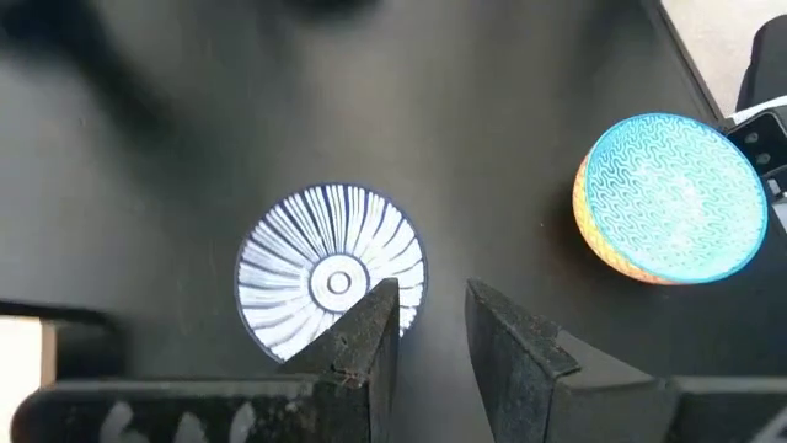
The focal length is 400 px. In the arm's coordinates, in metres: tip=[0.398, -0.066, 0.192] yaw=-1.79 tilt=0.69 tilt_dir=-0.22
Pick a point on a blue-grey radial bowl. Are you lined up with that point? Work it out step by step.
Blue-grey radial bowl: pixel (332, 241)
Going straight down, the gripper lands at: (412, 341)
Error right in the image ≈ -0.059 m
Error up in the image ≈ 0.071 m
Image right, in the arm's axes = (cos(yaw), sin(yaw)) = (cos(-1.79), sin(-1.79)) = (-0.217, -0.976)
Image up, in the arm's axes = (-sin(yaw), cos(yaw)) = (0.976, -0.217)
Move = error right × image right + error up × image up = -0.059 × (-0.217, -0.976) + 0.071 × (0.976, -0.217) = (0.082, 0.042) m
New position = tip + move = (0.398, -0.066) + (0.082, 0.042) = (0.480, -0.024) m
Length of the move = √(0.082² + 0.042²) = 0.092 m
Lined up (within 0.02 m)? 0.092 ≥ 0.02, so no
